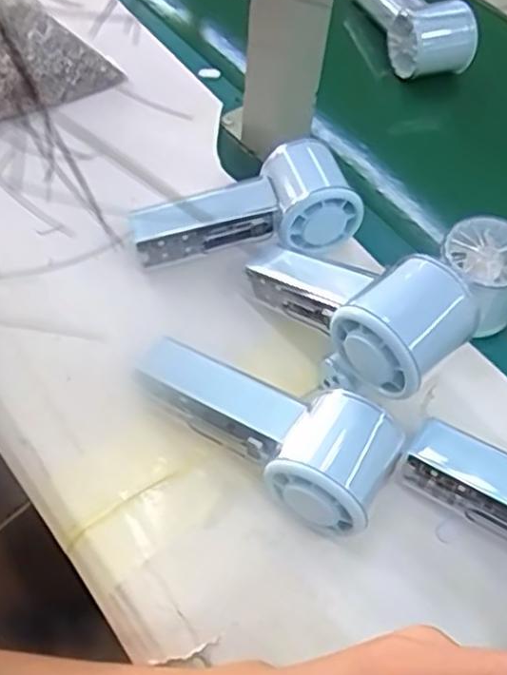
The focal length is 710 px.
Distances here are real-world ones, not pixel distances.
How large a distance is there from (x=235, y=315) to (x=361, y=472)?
0.452ft

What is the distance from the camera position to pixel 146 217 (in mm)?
463

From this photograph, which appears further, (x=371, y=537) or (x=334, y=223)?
(x=334, y=223)

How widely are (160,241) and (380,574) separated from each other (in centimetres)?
24.3

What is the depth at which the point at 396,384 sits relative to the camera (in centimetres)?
36.2

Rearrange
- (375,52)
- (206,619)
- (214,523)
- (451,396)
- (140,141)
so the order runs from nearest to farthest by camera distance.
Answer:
(206,619), (214,523), (451,396), (140,141), (375,52)

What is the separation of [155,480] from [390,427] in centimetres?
13.1

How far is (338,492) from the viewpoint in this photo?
339 mm

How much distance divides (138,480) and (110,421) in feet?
0.130

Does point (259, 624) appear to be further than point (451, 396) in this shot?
No

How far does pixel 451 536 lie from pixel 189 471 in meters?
0.148

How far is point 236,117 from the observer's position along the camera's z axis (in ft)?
1.803

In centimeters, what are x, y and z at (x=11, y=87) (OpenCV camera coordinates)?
(-17.7, -18.3, 52.3)

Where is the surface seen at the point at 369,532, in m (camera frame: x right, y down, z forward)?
(0.063, 0.107, 0.385)

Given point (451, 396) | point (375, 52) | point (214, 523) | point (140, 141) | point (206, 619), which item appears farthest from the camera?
point (375, 52)

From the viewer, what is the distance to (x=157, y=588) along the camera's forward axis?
13.98 inches

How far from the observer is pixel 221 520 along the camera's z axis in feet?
1.256

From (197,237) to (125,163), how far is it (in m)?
0.109

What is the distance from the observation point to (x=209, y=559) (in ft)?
1.208

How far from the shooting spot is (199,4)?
48.7cm

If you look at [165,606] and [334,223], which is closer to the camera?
[165,606]

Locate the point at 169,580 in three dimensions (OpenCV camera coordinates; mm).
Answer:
(-42, 123, 358)

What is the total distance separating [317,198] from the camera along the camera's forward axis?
45.2 cm
